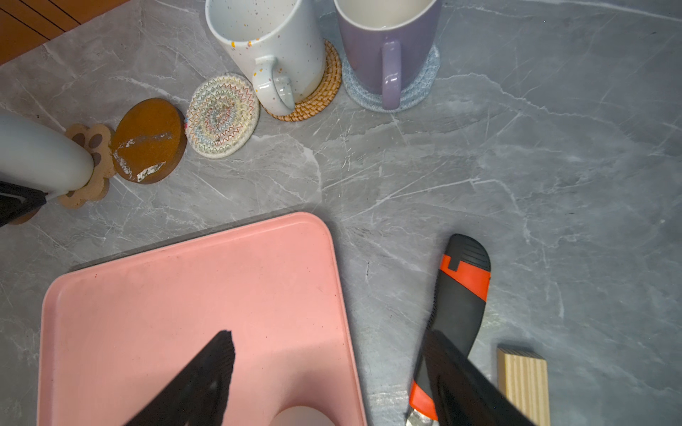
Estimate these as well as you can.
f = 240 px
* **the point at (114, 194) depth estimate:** 12.8 inches
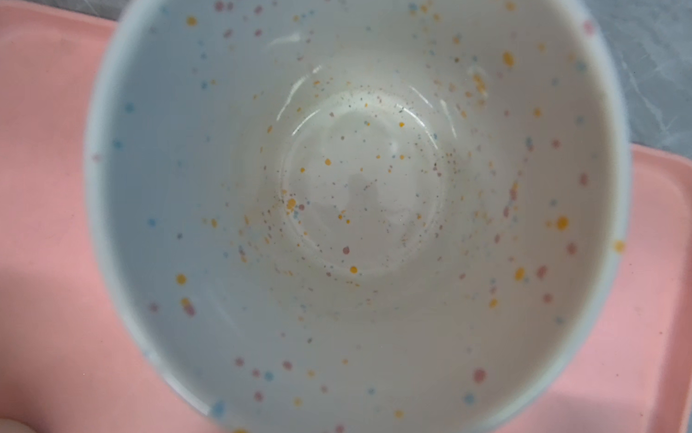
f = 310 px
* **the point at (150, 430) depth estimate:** 6.8 inches
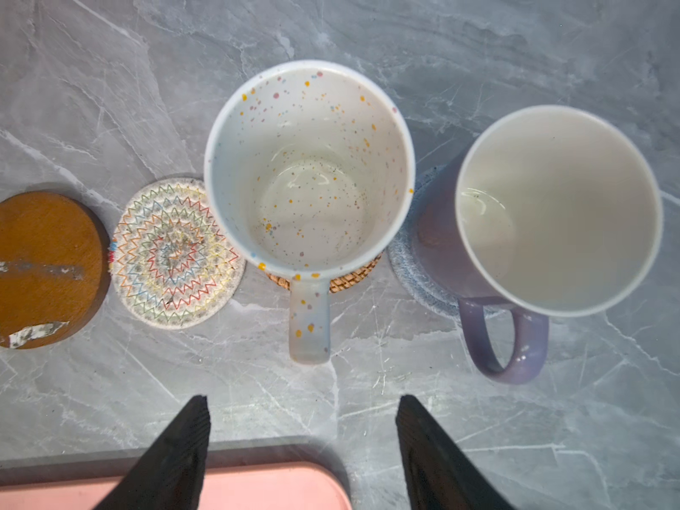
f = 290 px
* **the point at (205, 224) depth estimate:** 8.1 inches
